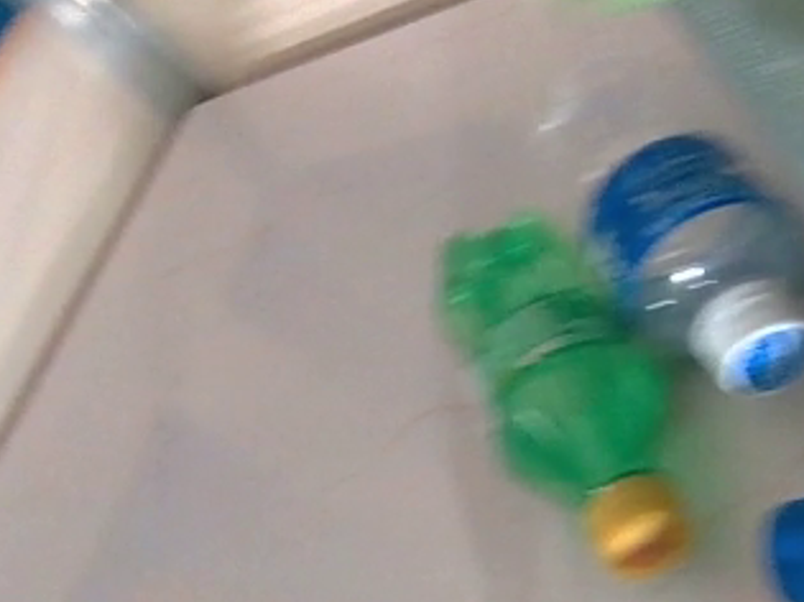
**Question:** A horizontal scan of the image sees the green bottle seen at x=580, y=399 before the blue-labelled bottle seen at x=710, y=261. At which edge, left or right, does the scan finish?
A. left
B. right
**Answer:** B. right

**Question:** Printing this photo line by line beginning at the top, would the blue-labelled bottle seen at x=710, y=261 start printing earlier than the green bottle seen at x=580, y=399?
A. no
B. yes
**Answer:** B. yes

